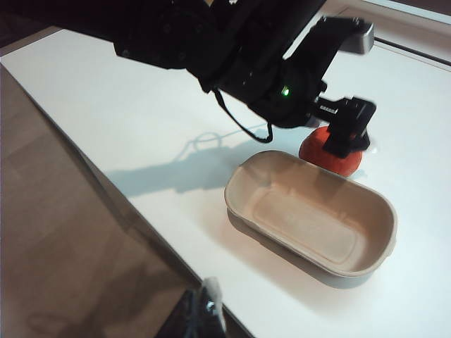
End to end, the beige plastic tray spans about nineteen centimetres.
